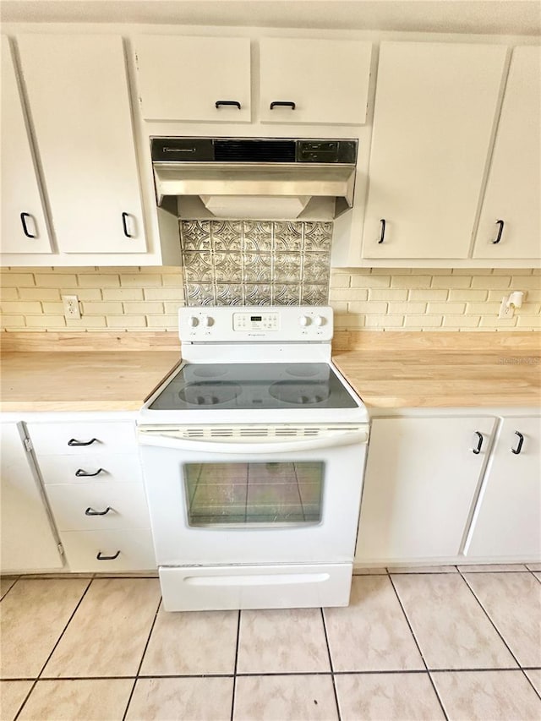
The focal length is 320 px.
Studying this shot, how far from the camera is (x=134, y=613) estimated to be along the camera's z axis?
1305 mm

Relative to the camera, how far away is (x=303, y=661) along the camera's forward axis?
114 centimetres

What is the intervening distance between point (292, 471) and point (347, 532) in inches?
12.6

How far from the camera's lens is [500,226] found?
4.16 ft

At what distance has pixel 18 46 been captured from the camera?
1.07m

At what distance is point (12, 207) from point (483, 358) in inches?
85.5

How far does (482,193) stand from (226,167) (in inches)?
39.2

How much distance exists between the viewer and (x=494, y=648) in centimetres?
119

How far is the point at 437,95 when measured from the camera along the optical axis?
113cm

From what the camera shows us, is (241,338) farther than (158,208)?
Yes

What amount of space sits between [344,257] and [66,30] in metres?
1.25

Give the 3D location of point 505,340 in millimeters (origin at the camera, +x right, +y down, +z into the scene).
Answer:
(1260, -109, 1689)

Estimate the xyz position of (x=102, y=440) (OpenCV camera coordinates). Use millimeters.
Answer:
(-619, 296, 1165)

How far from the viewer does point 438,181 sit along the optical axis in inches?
47.8

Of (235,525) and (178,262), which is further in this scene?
(178,262)

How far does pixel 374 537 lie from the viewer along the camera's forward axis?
4.41 feet

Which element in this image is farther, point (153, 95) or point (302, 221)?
point (302, 221)

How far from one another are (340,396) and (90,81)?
1422 mm

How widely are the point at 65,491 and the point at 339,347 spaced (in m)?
1.38

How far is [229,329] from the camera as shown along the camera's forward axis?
1493 millimetres

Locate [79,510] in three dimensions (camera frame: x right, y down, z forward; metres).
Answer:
(-0.76, 0.60, 1.26)
